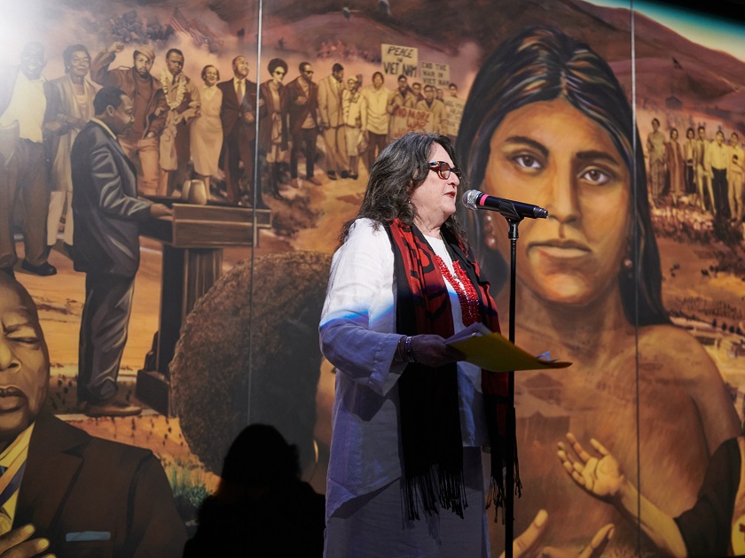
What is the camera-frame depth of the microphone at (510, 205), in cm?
235.2
